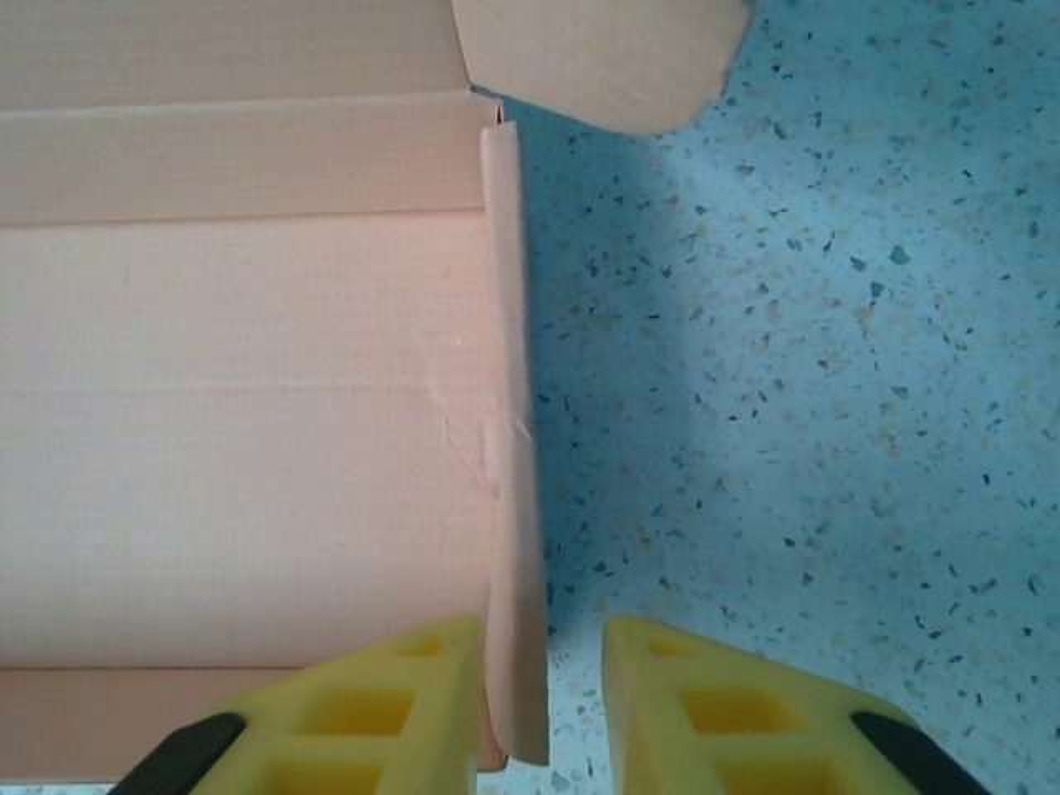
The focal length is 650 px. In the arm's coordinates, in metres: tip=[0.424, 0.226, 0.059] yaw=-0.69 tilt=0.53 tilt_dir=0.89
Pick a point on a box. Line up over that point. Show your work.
Box: pixel (267, 423)
Where the gripper would land: (542, 645)
Gap right in the picture ≈ -0.059 m
Gap up in the picture ≈ 0.034 m
Picture right, in the arm's axes = (cos(yaw), sin(yaw)) = (cos(-0.69), sin(-0.69)) = (0.771, -0.637)
Picture up, in the arm's axes = (-sin(yaw), cos(yaw)) = (0.637, 0.771)
Move = gap right × picture right + gap up × picture up = -0.059 × (0.771, -0.637) + 0.034 × (0.637, 0.771) = (-0.024, 0.064) m
New position = tip + move = (0.424, 0.226) + (-0.024, 0.064) = (0.400, 0.290) m
Distance to move = √((-0.024)² + 0.064²) = 0.068 m
Lined up before moving (within 0.02 m)? 0.068 ≥ 0.02, so no
